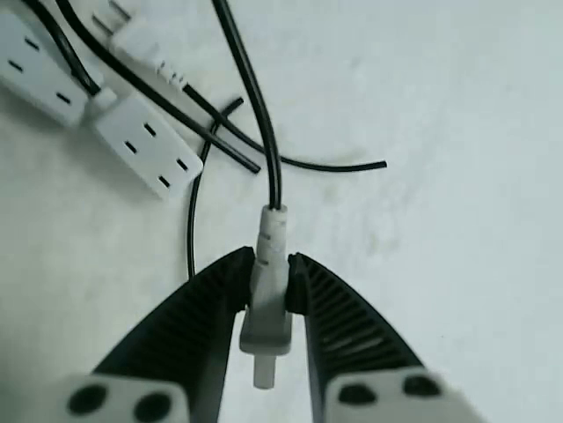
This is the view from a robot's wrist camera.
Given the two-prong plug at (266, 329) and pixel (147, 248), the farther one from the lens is pixel (147, 248).
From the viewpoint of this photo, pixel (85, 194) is 20.3 cm away.
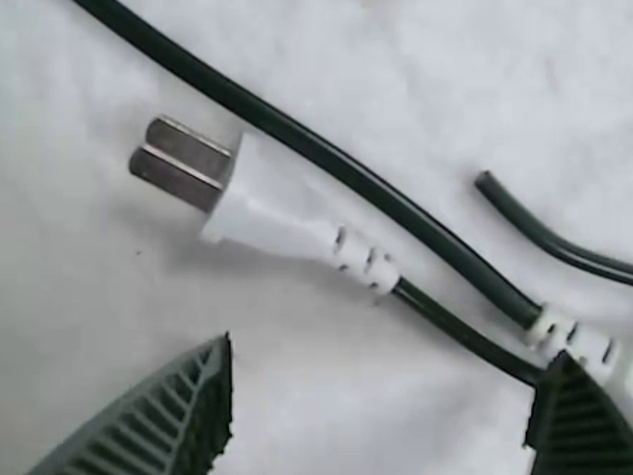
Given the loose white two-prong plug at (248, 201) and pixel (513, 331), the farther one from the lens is pixel (513, 331).
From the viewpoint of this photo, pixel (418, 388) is 13.7 cm away.
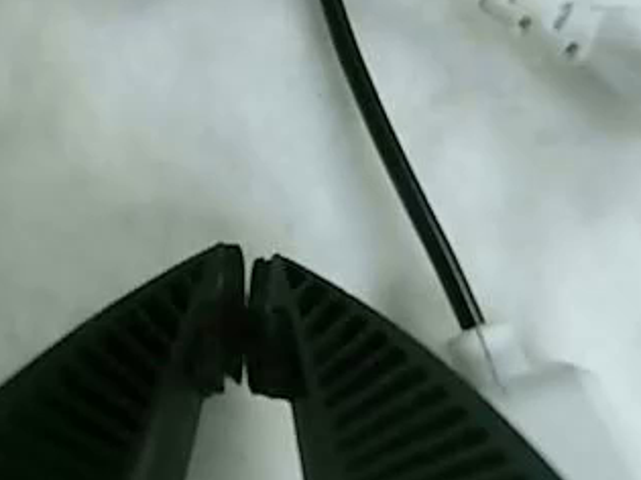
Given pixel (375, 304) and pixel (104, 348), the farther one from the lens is pixel (375, 304).
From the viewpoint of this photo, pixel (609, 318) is 14.0 cm away.
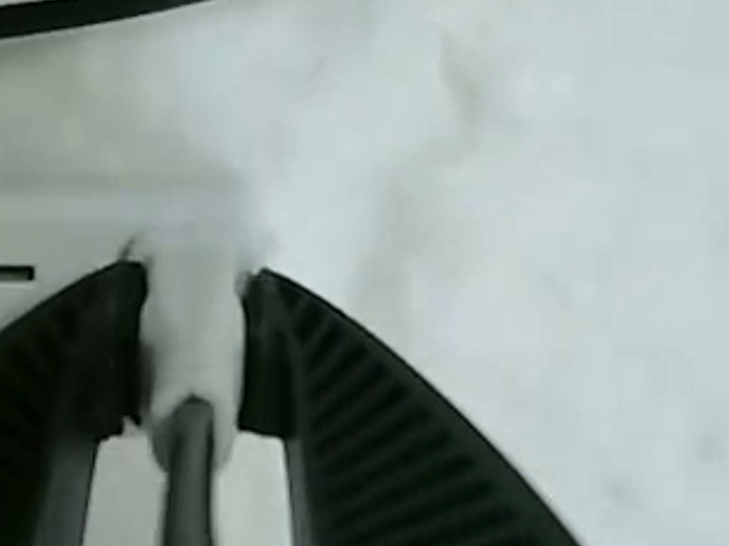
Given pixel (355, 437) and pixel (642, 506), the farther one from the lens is pixel (642, 506).
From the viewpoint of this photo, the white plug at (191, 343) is 12.2 cm away.
